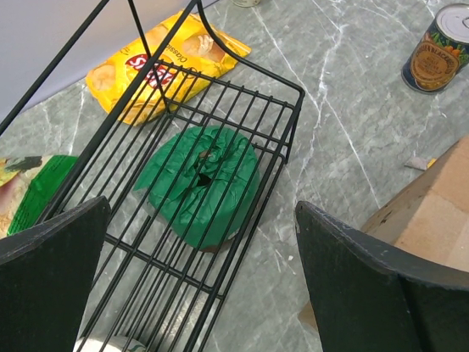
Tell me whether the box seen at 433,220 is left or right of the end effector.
Right, I think.
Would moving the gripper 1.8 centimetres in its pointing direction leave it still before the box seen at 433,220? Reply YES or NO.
YES.
